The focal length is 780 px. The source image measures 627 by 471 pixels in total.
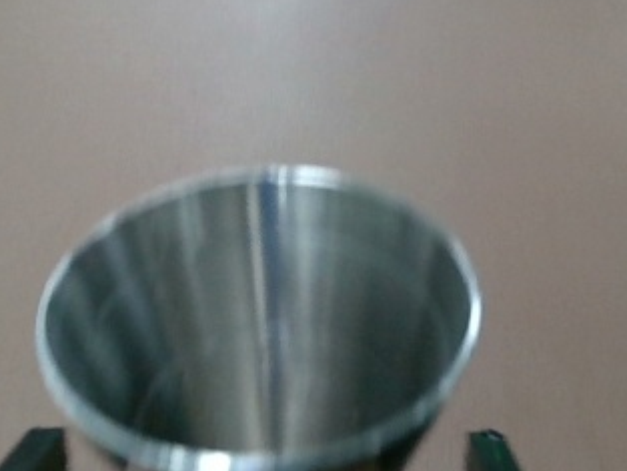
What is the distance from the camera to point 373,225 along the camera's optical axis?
119 mm

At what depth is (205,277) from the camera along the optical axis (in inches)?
4.84

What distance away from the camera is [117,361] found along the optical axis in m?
0.107

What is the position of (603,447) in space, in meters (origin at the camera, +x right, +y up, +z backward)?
(0.076, -0.055, -0.208)

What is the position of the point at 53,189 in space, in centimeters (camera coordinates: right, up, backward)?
(-10.3, 1.9, -30.7)

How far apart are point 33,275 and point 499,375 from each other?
6.15 inches

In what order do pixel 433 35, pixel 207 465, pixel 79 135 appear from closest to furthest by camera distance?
pixel 207 465 < pixel 79 135 < pixel 433 35

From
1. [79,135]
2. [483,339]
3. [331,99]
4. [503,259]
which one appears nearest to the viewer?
[483,339]

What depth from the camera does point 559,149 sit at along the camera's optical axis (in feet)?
1.059

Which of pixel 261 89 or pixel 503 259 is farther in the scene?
pixel 261 89

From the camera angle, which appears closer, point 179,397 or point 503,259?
point 179,397

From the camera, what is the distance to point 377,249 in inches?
4.72

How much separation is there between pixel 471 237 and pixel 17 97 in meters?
0.230

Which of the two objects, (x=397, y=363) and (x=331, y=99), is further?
(x=331, y=99)

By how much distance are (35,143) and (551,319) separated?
225 millimetres

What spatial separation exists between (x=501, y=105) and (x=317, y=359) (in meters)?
0.260

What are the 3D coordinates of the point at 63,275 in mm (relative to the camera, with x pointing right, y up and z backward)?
(-35, -5, -108)

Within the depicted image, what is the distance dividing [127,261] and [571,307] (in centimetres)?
17.3

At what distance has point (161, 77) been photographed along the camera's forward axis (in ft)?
1.255

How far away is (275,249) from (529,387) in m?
0.126

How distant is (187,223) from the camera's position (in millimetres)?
120

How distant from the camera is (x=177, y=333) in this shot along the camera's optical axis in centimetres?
11.7

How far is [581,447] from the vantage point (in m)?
0.208
